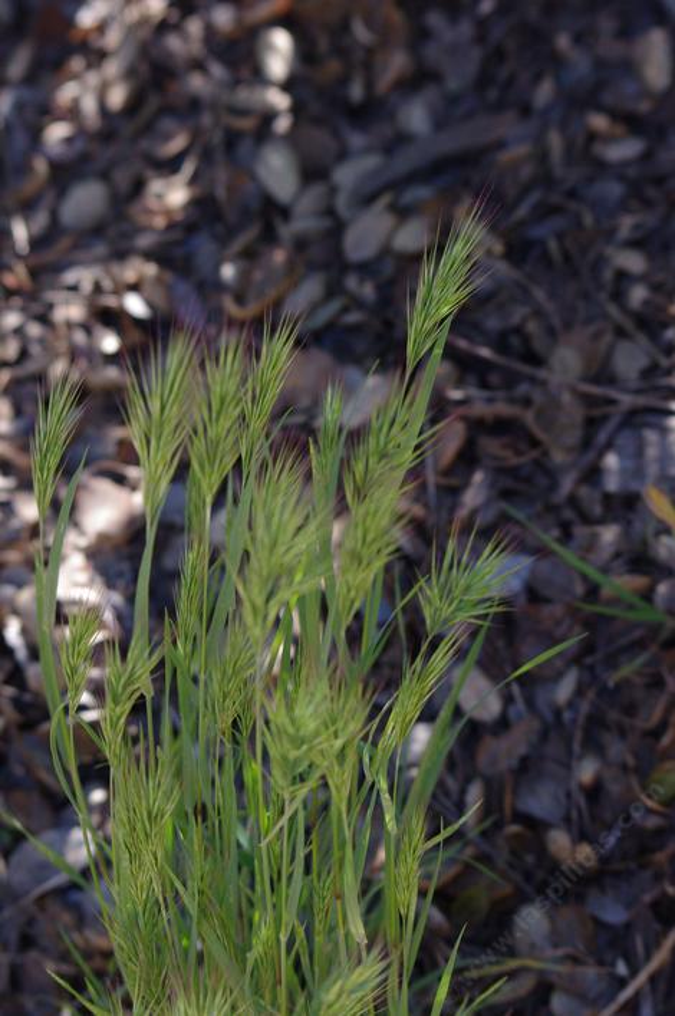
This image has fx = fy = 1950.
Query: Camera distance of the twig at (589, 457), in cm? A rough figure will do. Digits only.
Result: 89
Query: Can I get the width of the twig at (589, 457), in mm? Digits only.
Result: 7
